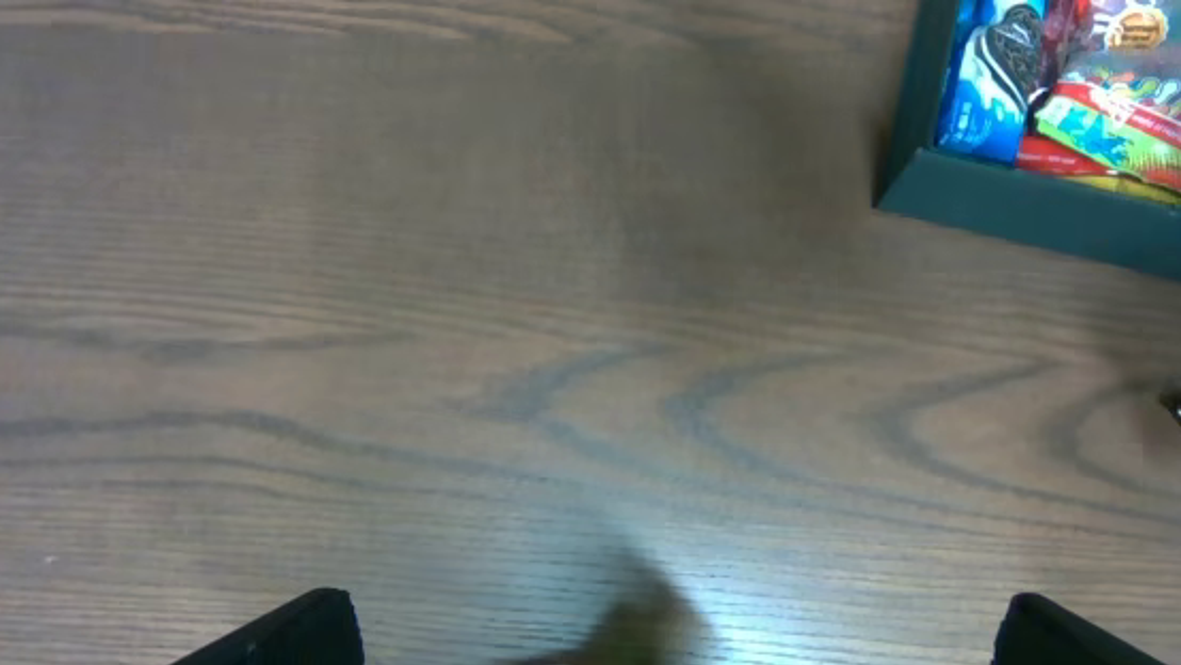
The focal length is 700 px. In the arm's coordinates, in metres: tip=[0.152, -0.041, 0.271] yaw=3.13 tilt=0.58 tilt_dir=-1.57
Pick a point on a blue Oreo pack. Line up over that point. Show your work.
Blue Oreo pack: pixel (998, 62)
Spot straight below the gripper: (670, 508)
Offset right in the picture ≈ 0.148 m
Offset up in the picture ≈ 0.205 m
Picture right, in the arm's axes = (cos(yaw), sin(yaw)) = (cos(3.13), sin(3.13)) = (-1.000, 0.012)
Picture up, in the arm's axes = (-sin(yaw), cos(yaw)) = (-0.012, -1.000)
Move = offset right · picture right + offset up · picture up = 0.148 · (-1.000, 0.012) + 0.205 · (-0.012, -1.000) = (-0.150, -0.203) m
New position = tip + move = (0.152, -0.041) + (-0.150, -0.203) = (0.002, -0.244) m
Distance to move = √((-0.150)² + (-0.203)²) = 0.252 m
Lined up before the move (within 0.02 m)? 0.252 ≥ 0.02, so no
